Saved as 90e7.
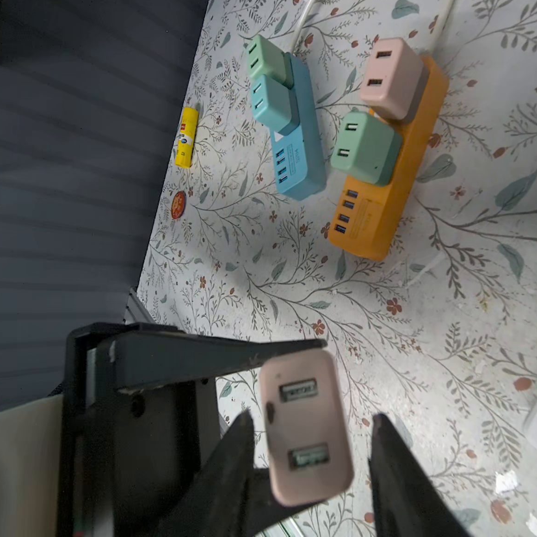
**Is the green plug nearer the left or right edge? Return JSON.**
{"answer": "right"}

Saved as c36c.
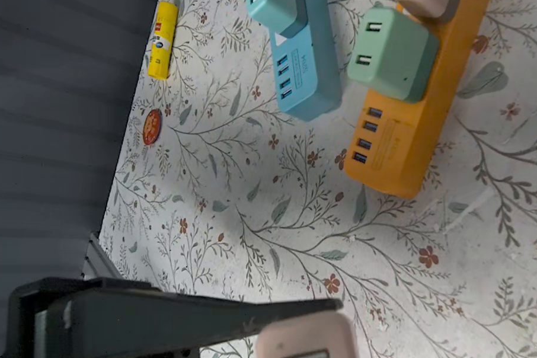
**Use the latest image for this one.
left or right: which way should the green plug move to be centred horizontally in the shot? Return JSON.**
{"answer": "left"}

